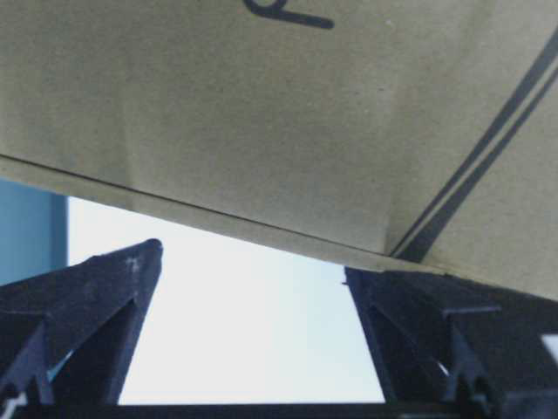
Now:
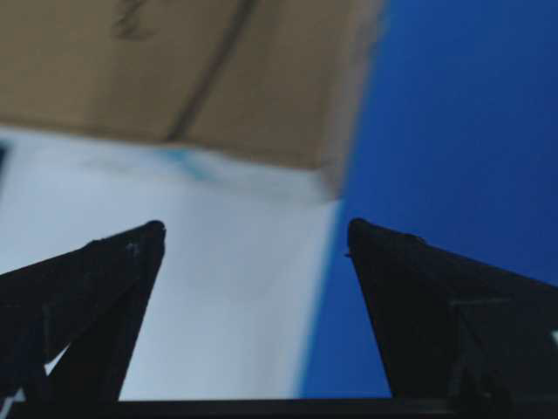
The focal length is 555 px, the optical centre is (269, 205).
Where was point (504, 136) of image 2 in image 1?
out of view
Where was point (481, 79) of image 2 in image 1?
out of view
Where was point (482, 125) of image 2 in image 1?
out of view
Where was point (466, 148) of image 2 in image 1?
out of view
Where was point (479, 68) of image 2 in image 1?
out of view
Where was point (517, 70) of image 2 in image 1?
out of view
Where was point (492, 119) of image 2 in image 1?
out of view
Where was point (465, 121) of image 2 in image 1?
out of view
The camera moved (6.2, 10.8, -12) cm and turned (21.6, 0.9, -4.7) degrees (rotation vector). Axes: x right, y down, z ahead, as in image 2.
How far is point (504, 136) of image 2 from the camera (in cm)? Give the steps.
In image 1: out of view, so can't triangulate
Estimated depth ≈ 35.3 cm
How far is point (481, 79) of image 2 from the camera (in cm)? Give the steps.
In image 1: out of view, so can't triangulate
Estimated depth ≈ 35.9 cm
